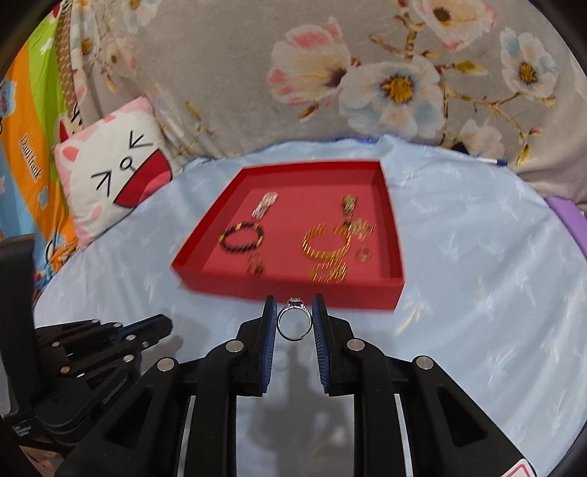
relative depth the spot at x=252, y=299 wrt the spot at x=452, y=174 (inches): -3.0
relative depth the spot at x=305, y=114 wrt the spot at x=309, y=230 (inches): 5.3
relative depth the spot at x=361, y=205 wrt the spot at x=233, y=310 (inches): 3.7
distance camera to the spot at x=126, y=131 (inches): 16.5
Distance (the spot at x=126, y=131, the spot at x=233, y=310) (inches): 22.2
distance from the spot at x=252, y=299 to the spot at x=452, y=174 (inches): 14.6
